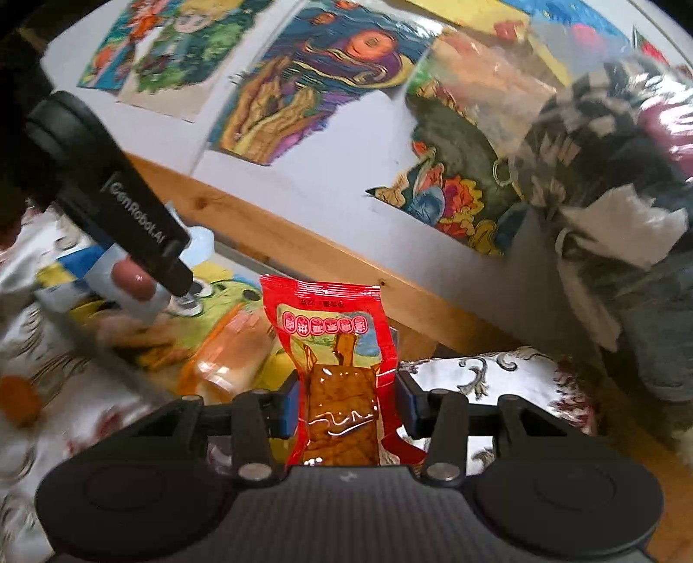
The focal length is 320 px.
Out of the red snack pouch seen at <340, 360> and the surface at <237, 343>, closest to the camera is the red snack pouch seen at <340, 360>.
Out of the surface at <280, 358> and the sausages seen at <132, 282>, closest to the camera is the sausages seen at <132, 282>.
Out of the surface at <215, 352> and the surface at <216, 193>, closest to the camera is the surface at <215, 352>.
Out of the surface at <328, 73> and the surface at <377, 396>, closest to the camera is the surface at <377, 396>.
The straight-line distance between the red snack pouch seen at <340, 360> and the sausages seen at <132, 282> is 5.2in.
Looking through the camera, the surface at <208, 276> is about 15.5in away.
